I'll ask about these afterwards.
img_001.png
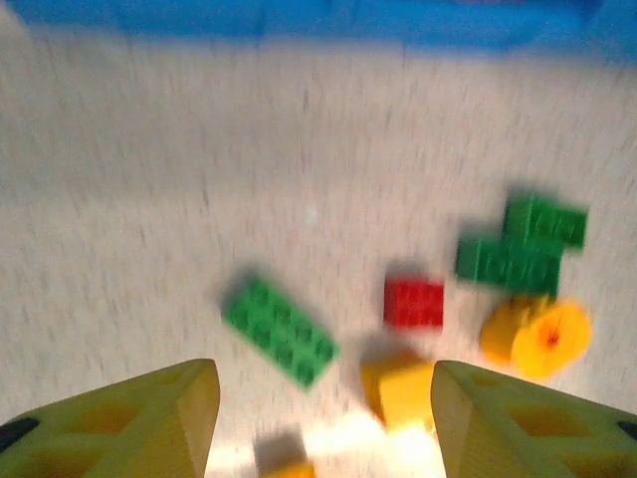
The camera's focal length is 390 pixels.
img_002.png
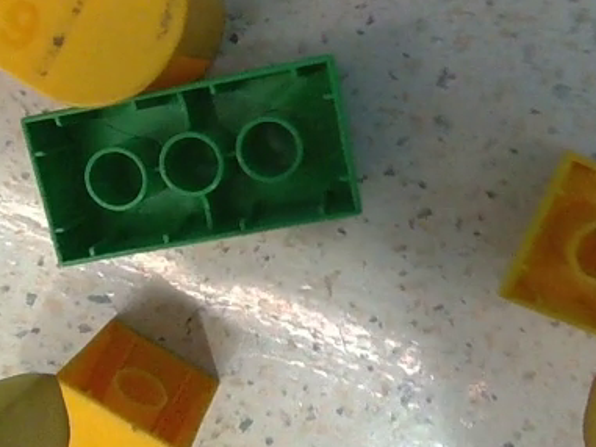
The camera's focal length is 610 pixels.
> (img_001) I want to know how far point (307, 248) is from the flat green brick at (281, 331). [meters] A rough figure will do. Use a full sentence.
The direct distance between point (307, 248) and the flat green brick at (281, 331) works out to 0.05 m.
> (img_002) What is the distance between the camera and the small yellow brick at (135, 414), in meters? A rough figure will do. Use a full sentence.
In camera coordinates, the small yellow brick at (135, 414) has a depth of 0.13 m.
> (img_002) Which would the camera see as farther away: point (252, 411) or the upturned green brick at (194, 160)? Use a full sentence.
Comparing how far point (252, 411) and the upturned green brick at (194, 160) are from the camera, the farther is point (252, 411).
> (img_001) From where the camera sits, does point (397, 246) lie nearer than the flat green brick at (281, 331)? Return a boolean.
False
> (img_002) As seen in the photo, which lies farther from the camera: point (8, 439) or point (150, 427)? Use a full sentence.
Given point (8, 439) and point (150, 427), the farther one from the lens is point (150, 427).
